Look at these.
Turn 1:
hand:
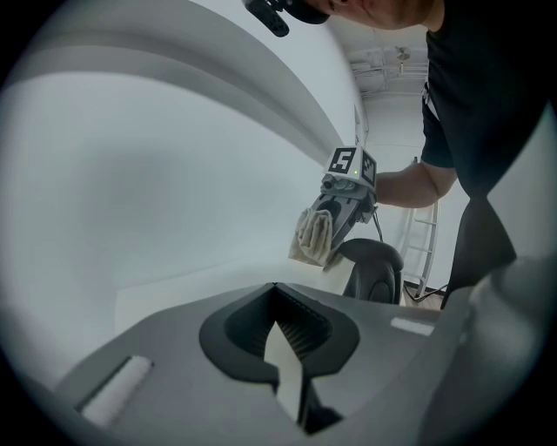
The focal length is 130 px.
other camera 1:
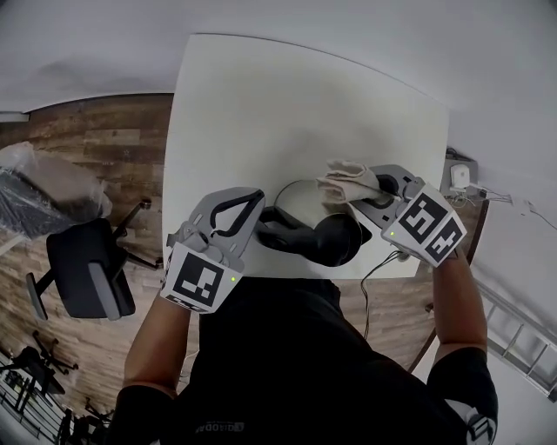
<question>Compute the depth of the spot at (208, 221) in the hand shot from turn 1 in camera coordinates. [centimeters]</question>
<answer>It's roughly 37.6 centimeters from the lens.</answer>
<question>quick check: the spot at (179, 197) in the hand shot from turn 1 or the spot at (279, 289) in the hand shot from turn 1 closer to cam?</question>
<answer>Should be the spot at (279, 289) in the hand shot from turn 1.</answer>
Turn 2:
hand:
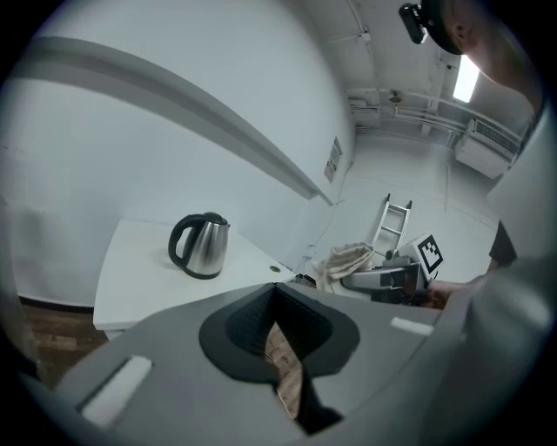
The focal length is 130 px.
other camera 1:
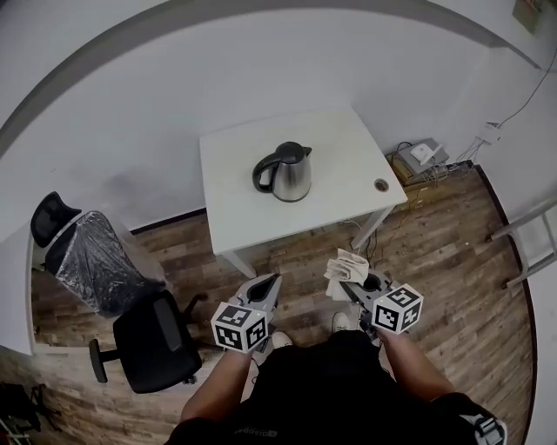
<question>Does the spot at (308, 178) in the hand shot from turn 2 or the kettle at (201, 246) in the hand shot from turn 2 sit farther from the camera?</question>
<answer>My answer is the spot at (308, 178) in the hand shot from turn 2.</answer>
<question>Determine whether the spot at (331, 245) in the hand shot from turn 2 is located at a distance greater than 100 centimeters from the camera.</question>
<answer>Yep.</answer>
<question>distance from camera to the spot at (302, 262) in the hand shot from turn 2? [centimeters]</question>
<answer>It's roughly 208.5 centimeters from the lens.</answer>
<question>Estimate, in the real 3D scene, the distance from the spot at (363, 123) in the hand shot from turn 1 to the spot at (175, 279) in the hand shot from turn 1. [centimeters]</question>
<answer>Approximately 242.2 centimeters.</answer>
